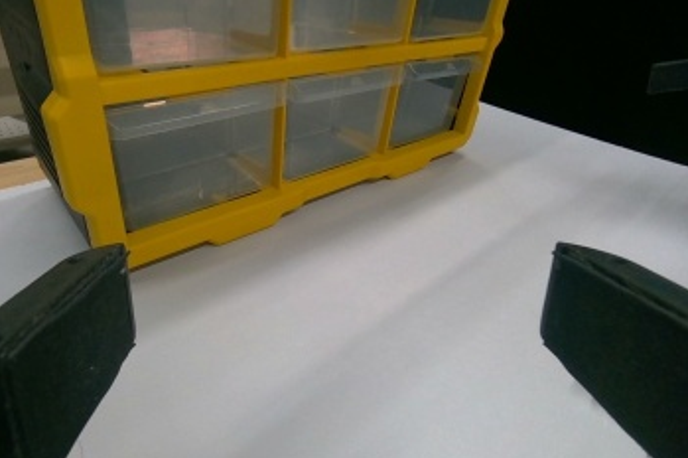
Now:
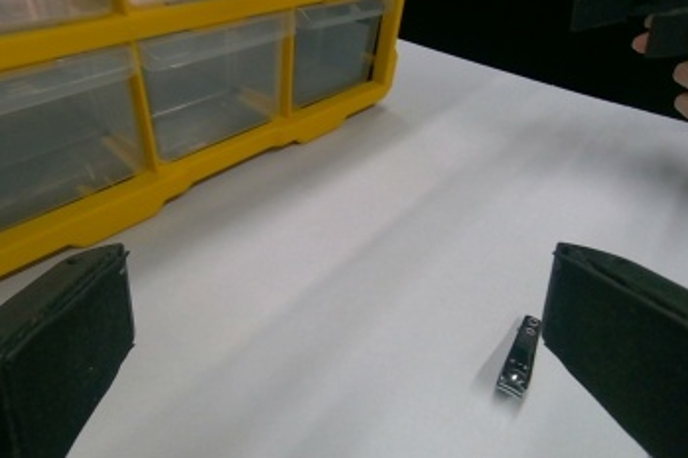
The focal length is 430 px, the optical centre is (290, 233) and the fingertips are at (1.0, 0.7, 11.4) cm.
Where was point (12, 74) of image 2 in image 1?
[202, 96]
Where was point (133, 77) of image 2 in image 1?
[279, 107]
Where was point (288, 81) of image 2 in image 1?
[389, 123]
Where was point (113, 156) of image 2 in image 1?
[239, 173]
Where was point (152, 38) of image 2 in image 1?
[299, 77]
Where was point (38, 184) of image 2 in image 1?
[183, 189]
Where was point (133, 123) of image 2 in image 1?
[268, 145]
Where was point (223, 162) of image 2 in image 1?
[330, 187]
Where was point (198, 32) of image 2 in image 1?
[332, 75]
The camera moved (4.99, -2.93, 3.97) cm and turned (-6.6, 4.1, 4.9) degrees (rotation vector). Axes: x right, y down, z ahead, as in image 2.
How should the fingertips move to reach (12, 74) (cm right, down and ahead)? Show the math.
In image 1: (202, 96)
Lens distortion: small
Corrected for the turn = (202, 96) rotated by (6.6, -4.1, -4.9) degrees = (150, 46)
Shift in x = 150 - 12 = 138 px
Pixels from centre = 150 - 290 = -140 px
Depth = (focal length * move right - pixels from centre * move ahead) / shift = (430 * 4.99 - (-140) * 3.97) / 138 = (2145.7 - (-555.8)) / 138 = 2701.5 / 138 = 19.6 cm
Right of the camera = (x - centre x) * depth / focal length = (12 - 290) * 19.6 / 430 = -12.7 cm
Down from the camera = (y - centre y) * depth / focal length = (74 - 233) * 19.6 / 430 = -7.2 cm
Offset = (right, down, depth) - fingertips = (-12.7, -7.2, 19.6) - (1.0, 0.7, 11.4) = (-13.7, -7.9, 8.2) cm
If I closed now, would that point be between the fingertips? no
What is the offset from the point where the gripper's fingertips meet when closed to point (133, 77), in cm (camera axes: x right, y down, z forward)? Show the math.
In image 1: (279, 107)
Lens distortion: small
Corrected for the turn = (279, 107) rotated by (6.6, -4.1, -4.9) degrees = (234, 53)
Shift in x = 234 - 133 = 101 px
Pixels from centre = 234 - 290 = -56 px
Depth = (focal length * move right - pixels from centre * move ahead) / shift = (430 * 4.99 - (-56) * 3.97) / 101 = (2145.7 - (-222.32)) / 101 = 2368.02 / 101 = 23.4 cm
Right of the camera = (x - centre x) * depth / focal length = (133 - 290) * 23.4 / 430 = -8.5 cm
Down from the camera = (y - centre y) * depth / focal length = (77 - 233) * 23.4 / 430 = -8.5 cm
Offset = (right, down, depth) - fingertips = (-8.5, -8.5, 23.4) - (1.0, 0.7, 11.4) = (-9.5, -9.2, 12.0) cm
If I closed now, would that point be between the fingertips? no
